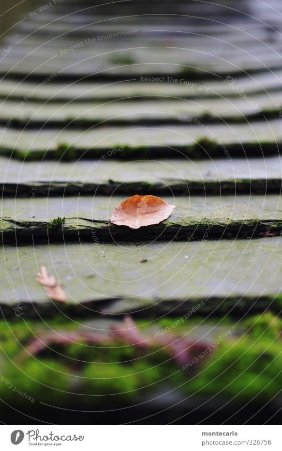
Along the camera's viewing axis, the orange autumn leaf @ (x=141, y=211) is 579 mm out.
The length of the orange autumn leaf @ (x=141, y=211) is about 60 mm.
